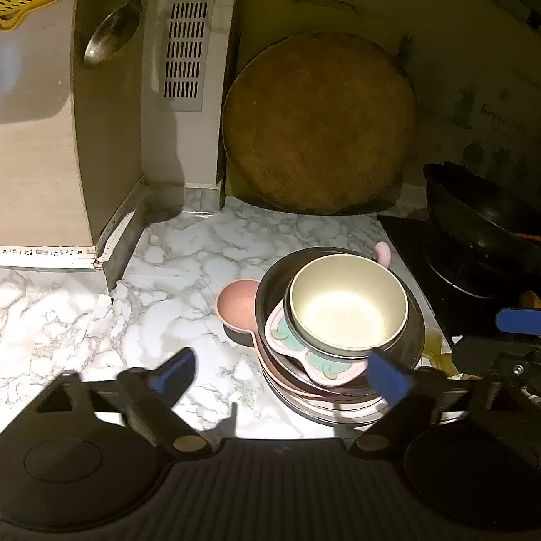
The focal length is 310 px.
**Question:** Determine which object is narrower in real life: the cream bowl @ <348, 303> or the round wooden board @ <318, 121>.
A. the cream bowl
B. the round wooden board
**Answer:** A. the cream bowl

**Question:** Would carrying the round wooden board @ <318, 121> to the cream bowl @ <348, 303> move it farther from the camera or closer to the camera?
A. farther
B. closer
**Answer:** B. closer

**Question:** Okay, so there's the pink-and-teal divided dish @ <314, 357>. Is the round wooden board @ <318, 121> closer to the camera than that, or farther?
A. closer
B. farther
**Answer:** B. farther

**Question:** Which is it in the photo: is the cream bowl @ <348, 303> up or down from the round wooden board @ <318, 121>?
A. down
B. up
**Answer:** A. down

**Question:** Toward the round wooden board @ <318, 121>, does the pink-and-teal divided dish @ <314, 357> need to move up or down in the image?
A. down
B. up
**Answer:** B. up

